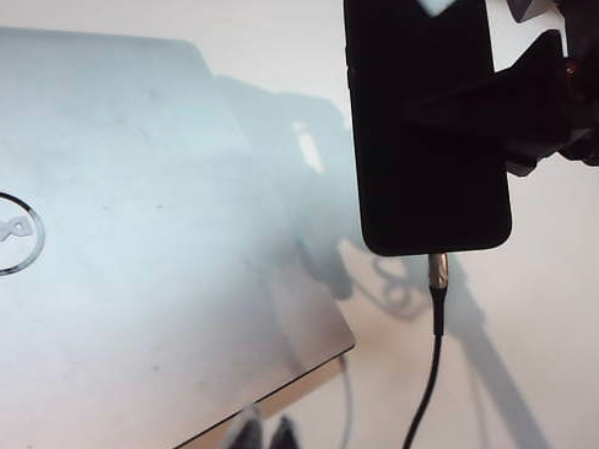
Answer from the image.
Depth of the surface at x=97, y=103 from the viewer? Use millimetres. Return JSON.
=> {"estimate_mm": 304}
What's the depth to the surface at x=474, y=438? Use millimetres. Return JSON.
=> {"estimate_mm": 370}
Along the viewing direction, how far away is the surface at x=26, y=301? Use millimetres. Return JSON.
=> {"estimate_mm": 232}
Please determine whether the surface at x=422, y=180 is closer to the camera than the surface at x=301, y=161. Return JSON.
=> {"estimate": true}
